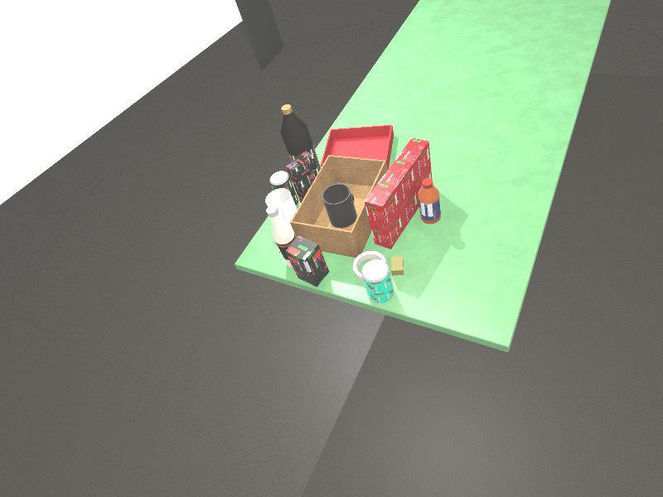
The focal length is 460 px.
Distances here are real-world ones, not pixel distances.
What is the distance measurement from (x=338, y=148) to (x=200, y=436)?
1394 millimetres

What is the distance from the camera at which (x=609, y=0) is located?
6.327ft

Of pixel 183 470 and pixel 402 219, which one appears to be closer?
pixel 402 219

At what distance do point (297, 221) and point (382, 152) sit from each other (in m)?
0.458

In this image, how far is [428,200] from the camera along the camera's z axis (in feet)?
4.332

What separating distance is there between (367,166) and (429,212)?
267 mm

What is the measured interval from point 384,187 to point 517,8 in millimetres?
1371

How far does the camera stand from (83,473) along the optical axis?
6.798 feet

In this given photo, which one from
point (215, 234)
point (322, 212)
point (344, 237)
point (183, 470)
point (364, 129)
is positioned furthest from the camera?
point (215, 234)

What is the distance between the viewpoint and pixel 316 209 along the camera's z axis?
4.911 feet

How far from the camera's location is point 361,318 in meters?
2.244

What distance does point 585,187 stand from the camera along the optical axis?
7.973 feet

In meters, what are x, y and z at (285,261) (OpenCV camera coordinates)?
(-0.140, 0.039, 1.407)

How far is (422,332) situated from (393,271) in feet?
3.033

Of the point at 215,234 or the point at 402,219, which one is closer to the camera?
the point at 402,219

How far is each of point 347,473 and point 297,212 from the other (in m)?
1.097

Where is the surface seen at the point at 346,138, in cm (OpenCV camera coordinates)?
(5.8, -41.5, 174.4)

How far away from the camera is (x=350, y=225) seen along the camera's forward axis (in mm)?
1463

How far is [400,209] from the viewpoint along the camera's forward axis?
133.8cm

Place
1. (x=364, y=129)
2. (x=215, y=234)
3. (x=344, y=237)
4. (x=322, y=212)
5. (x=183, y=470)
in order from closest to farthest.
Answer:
(x=344, y=237) → (x=322, y=212) → (x=364, y=129) → (x=183, y=470) → (x=215, y=234)

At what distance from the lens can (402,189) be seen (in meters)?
1.302

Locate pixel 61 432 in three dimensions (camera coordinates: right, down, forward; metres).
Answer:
(-1.301, 0.889, 2.227)

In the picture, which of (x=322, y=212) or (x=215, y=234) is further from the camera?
(x=215, y=234)
